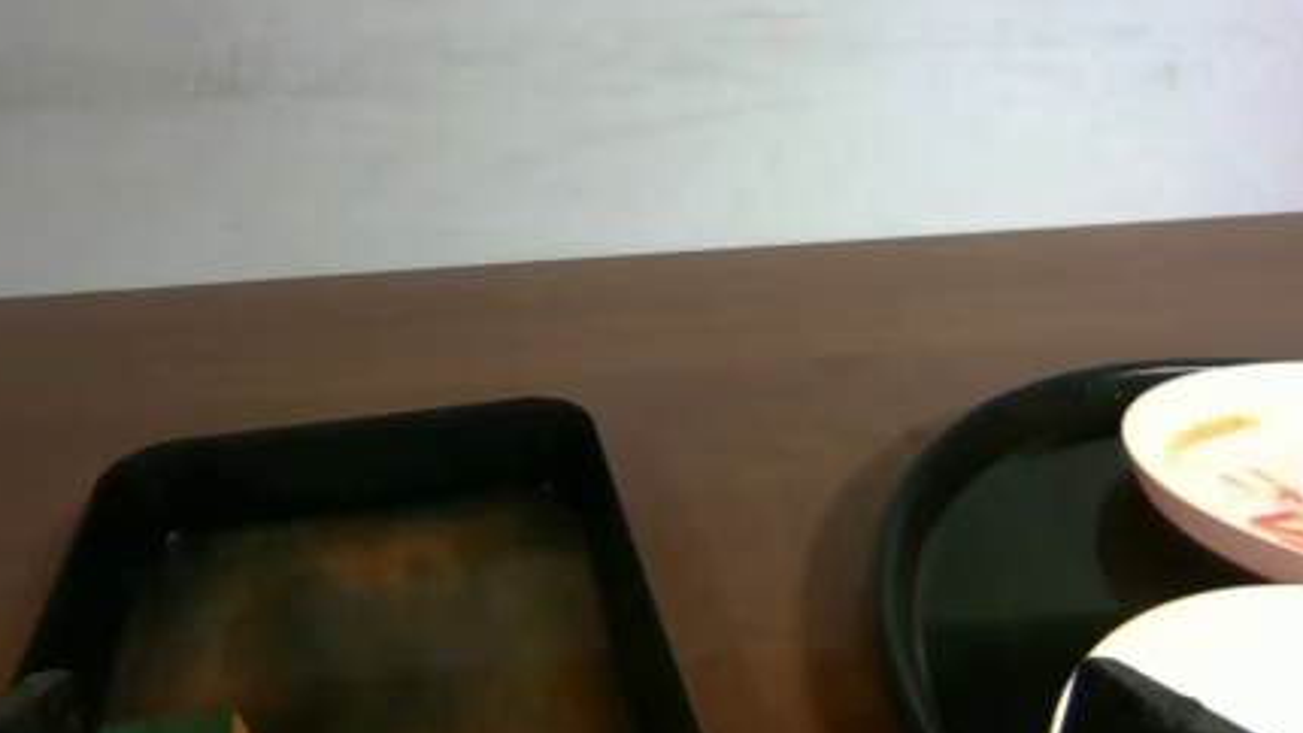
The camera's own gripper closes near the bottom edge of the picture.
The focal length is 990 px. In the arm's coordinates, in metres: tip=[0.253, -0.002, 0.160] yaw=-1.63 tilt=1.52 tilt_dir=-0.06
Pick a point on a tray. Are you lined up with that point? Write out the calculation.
Tray: at (992, 552)
Where the gripper would land if lowered vertically: below the image
Error right in the image ~ 0.148 m
Error up in the image ~ 0.224 m
Image right, in the arm's axes = (cos(yaw), sin(yaw)) = (cos(-1.63), sin(-1.63)) = (-0.059, -0.998)
Image up, in the arm's axes = (-sin(yaw), cos(yaw)) = (0.998, -0.059)
Move = error right * image right + error up * image up = 0.148 * (-0.059, -0.998) + 0.224 * (0.998, -0.059) = (0.215, -0.161) m
Target = tip + move = (0.253, -0.002) + (0.215, -0.161) = (0.468, -0.163) m
Distance to move = sqrt(0.215**2 + (-0.161)**2) = 0.269 m
Lined up (within 0.02 m)? 0.269 >= 0.02, so no
